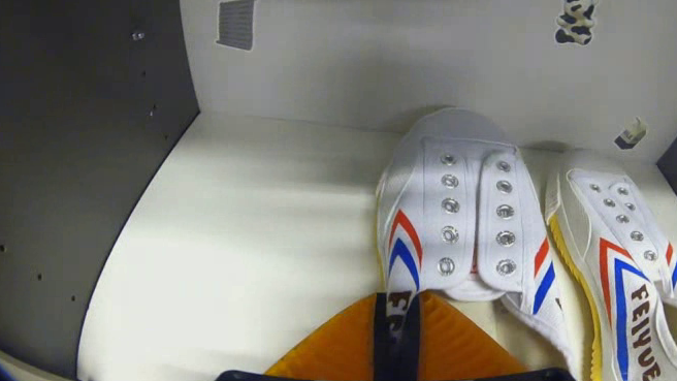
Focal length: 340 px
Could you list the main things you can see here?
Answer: sneakers, orange gripper fingers, white surface, dark side panel
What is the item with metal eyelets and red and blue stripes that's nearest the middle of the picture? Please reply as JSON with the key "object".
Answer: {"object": "white canvas sneaker"}
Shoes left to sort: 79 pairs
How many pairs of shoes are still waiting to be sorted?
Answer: There are 79 pairs of shoes left to sort.
What distance is there between point x=444, y=108 and the cabinet shelf at x=228, y=254? Measure in cm.
Answer: 19.3 centimeters
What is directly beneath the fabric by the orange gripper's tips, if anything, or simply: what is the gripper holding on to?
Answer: the edge of a shoe
